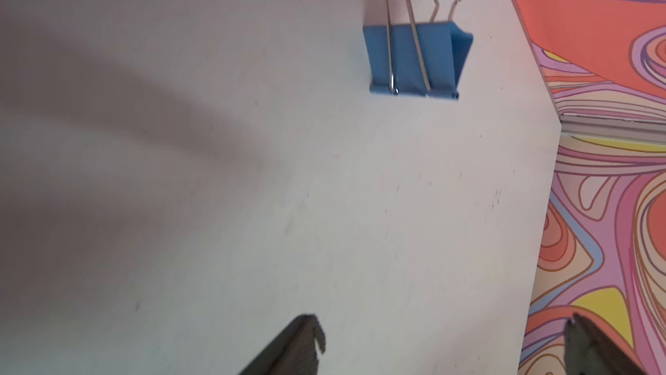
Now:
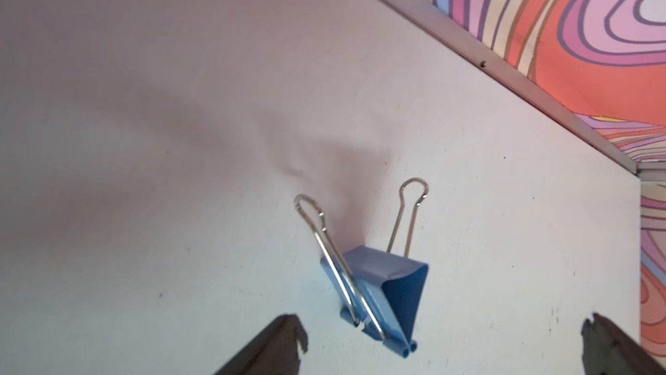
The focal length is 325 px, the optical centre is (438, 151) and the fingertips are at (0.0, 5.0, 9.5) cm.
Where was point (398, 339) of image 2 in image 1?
[445, 87]
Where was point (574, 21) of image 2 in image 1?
out of view
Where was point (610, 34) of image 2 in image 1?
out of view
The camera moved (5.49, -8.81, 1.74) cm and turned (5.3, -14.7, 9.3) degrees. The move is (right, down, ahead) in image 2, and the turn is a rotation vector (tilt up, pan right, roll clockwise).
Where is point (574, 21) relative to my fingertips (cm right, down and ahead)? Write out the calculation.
In image 1: out of view, so can't triangulate
Depth by eye ≈ 25.2 cm
Right of the camera ≈ 10.5 cm
Down from the camera ≈ -9.4 cm
From the fingertips = (right, down, depth) - fingertips = (10.5, -9.4, 25.2) - (0.0, 5.0, 9.5) = (10.5, -14.4, 15.7) cm
Would closing now pinch that exact spot? no
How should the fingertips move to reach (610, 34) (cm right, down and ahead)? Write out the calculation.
In image 1: out of view, so can't triangulate
Depth by eye ≈ 26.2 cm
Right of the camera ≈ 13.8 cm
Down from the camera ≈ -8.8 cm
From the fingertips = (right, down, depth) - fingertips = (13.8, -8.8, 26.2) - (0.0, 5.0, 9.5) = (13.8, -13.8, 16.7) cm
Would closing now pinch that exact spot? no
